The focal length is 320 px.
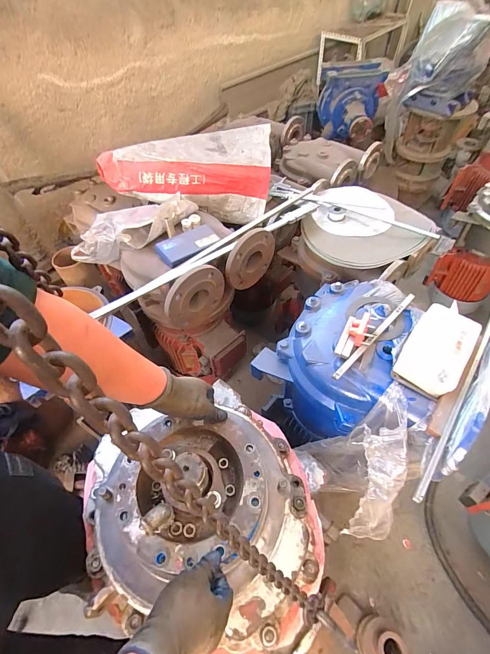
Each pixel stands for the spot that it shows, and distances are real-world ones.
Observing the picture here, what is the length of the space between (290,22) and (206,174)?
1.747 meters

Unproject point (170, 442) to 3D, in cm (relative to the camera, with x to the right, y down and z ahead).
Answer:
(-13.6, 21.0, 58.0)

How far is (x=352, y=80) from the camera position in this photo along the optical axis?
1.732 m

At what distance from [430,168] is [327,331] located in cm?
191.9

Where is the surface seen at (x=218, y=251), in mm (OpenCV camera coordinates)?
(-68, -193, 820)

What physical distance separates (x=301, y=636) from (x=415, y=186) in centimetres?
230.0

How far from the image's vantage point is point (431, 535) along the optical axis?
3.536ft

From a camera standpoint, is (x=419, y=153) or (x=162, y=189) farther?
(x=419, y=153)

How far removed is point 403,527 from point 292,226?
1.085m

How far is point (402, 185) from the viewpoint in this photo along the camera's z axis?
2077 millimetres

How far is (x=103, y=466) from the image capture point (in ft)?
2.043

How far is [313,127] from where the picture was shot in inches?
81.29

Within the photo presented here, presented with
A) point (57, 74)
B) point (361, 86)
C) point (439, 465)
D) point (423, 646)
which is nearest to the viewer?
point (439, 465)

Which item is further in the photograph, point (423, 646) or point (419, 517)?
point (419, 517)

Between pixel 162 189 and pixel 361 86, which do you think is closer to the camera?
pixel 162 189

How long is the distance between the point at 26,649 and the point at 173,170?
1.085 m

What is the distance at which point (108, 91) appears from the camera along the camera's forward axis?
154.1 centimetres

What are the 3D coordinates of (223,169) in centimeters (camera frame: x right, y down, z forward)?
(-6.5, -47.2, 95.6)

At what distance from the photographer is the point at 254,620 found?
49.2 cm

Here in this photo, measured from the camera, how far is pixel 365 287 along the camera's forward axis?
777mm

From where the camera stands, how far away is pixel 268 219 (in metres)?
0.920

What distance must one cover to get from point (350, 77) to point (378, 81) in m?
0.168

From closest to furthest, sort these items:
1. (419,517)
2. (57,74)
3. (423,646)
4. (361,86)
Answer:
(423,646)
(419,517)
(57,74)
(361,86)
